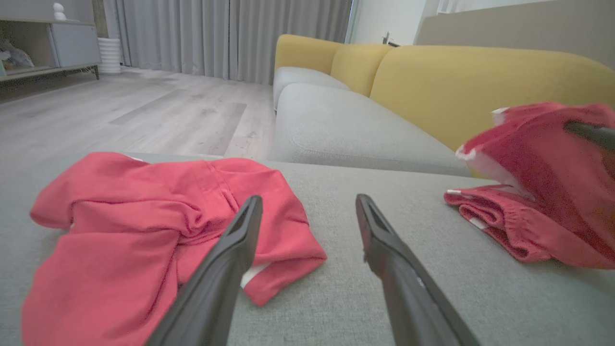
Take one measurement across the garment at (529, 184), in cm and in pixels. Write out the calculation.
True size ≈ 16.8 cm
Edge pixels: (529, 105), (529, 261)
Size in pixels = 261 − 105 = 156 px
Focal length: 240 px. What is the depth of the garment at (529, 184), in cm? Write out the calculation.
Distance from the camera = focal length × true size / size in pixels = 240 × 16.8 / 156 = 25.8 cm
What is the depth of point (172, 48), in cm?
299.3
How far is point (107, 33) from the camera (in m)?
2.37
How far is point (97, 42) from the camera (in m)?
2.06
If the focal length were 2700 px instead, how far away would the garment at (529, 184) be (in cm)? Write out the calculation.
Distance from the camera = focal length × true size / size in pixels = 2700 × 16.8 / 156 = 290.8 cm
